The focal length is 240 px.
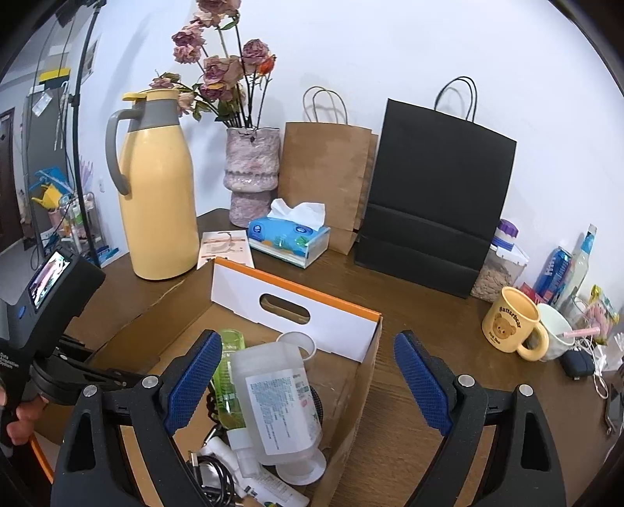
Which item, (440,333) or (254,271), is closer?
(254,271)

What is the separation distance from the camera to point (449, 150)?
31.4 centimetres

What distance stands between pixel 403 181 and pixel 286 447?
1.310 ft

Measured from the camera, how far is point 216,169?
0.64 meters

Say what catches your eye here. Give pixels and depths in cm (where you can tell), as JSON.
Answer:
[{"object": "glossy yellow carafe", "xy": [159, 194], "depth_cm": 28.6}, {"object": "cardboard box", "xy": [353, 383]}]

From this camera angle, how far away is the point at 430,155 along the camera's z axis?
332 millimetres

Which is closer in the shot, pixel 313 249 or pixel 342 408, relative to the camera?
pixel 342 408

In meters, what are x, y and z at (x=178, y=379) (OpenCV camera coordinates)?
(-0.046, 0.040, 0.069)

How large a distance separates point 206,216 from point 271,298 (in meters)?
0.41

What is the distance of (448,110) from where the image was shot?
351 mm

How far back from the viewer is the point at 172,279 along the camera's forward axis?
357 millimetres

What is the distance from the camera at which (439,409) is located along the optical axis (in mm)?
61

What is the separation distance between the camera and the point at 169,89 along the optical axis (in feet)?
0.77

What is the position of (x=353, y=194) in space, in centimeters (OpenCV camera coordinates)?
(8.8, -13.7, 44.8)

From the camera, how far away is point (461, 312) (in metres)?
0.37

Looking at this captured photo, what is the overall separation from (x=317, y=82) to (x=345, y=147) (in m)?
0.19

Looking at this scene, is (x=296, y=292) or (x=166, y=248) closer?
(x=296, y=292)

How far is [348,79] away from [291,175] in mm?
258
